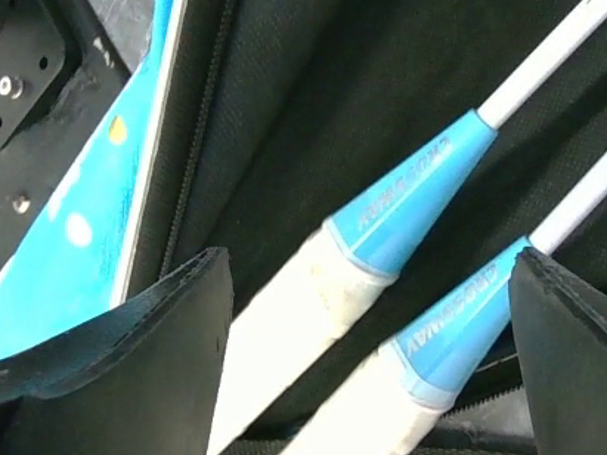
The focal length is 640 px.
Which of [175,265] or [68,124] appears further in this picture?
[68,124]

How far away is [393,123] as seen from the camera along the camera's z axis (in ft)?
0.667

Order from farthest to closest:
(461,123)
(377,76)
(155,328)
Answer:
(377,76) → (461,123) → (155,328)

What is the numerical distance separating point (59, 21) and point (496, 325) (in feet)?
0.772

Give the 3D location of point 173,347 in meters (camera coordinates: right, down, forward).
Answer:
(-0.021, 0.019, 0.108)

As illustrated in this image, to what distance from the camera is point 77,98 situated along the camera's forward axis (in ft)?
0.962

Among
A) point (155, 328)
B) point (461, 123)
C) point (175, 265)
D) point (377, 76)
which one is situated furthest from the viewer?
point (377, 76)

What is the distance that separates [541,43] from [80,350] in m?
0.148

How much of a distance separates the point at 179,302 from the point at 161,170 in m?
0.061

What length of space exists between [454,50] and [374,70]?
1.05 inches

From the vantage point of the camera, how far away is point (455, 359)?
6.71 inches

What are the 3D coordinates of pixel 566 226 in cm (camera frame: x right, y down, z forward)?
(7.1, 0.0, 16.5)

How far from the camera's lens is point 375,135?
20.6 centimetres

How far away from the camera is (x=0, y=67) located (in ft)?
1.022

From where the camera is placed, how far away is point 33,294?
0.236 metres

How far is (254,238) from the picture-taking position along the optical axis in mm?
227

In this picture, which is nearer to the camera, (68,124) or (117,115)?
(117,115)

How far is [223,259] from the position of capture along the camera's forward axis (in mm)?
140

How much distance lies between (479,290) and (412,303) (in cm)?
3.5

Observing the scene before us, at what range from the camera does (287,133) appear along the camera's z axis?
21.6cm

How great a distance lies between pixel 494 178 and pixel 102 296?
12.9cm

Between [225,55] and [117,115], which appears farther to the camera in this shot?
[117,115]

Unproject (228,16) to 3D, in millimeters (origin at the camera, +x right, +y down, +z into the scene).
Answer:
(-18, -50, 153)
